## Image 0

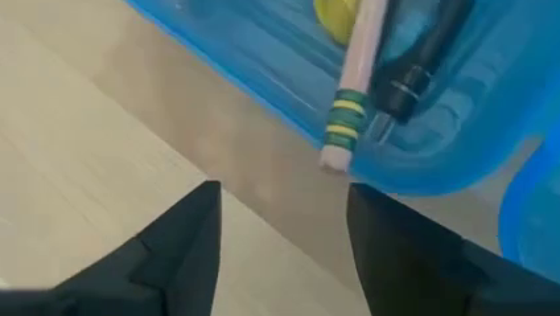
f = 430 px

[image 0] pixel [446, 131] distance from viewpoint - 13.8 centimetres
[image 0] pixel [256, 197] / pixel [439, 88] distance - 7.0 centimetres
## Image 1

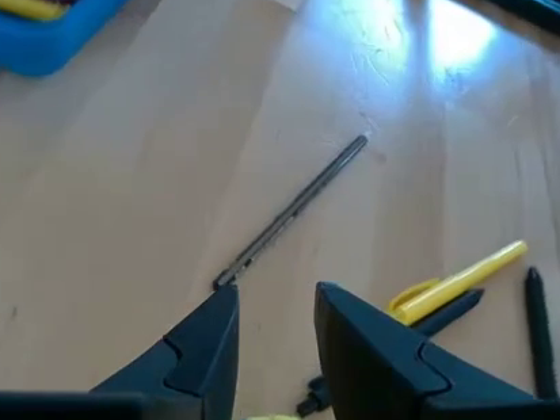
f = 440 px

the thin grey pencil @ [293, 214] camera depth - 26.2 centimetres
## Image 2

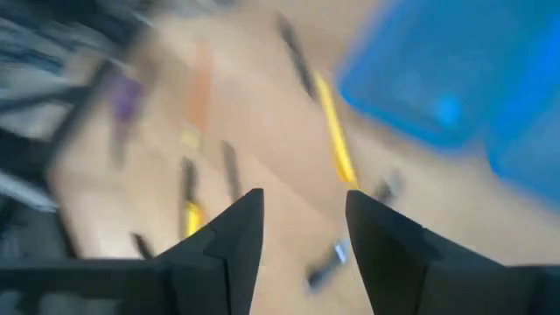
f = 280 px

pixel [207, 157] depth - 39.1 centimetres
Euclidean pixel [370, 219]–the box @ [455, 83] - 24.4 centimetres
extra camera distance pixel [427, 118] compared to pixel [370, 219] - 18.4 centimetres
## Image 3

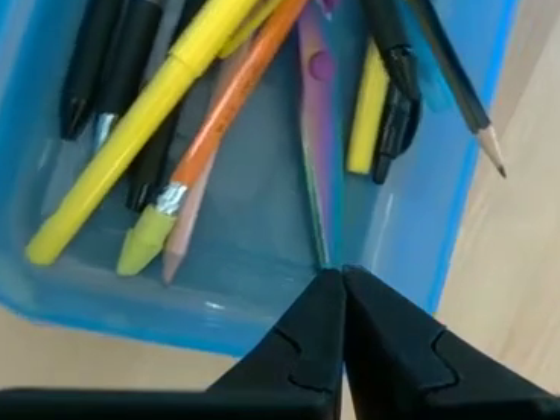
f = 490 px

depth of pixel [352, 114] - 19.2 centimetres
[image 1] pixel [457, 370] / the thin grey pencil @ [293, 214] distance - 19.9 centimetres
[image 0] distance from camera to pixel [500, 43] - 13.6 centimetres
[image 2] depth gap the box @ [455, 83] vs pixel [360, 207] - 17.5 centimetres
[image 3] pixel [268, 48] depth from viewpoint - 16.5 centimetres
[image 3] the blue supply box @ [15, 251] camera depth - 15.7 centimetres
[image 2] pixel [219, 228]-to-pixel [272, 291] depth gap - 21.6 centimetres
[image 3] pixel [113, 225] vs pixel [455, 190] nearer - Pixel [113, 225]
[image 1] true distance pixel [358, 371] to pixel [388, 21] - 40.7 centimetres
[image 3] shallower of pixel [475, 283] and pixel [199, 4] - Pixel [199, 4]
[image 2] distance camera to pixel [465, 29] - 27.0 centimetres
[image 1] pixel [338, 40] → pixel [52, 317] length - 30.9 centimetres
